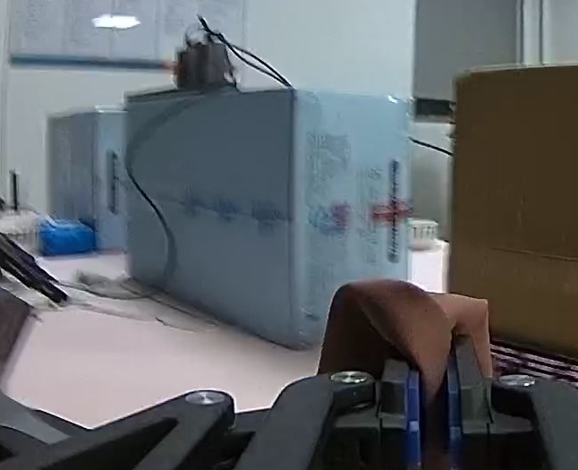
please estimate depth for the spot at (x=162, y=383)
0.632 metres

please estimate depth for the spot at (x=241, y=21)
3.227 metres

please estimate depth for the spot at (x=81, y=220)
1.367 metres

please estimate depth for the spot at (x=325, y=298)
0.733 metres

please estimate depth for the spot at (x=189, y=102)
0.820 metres

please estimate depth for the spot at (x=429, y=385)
0.114 metres

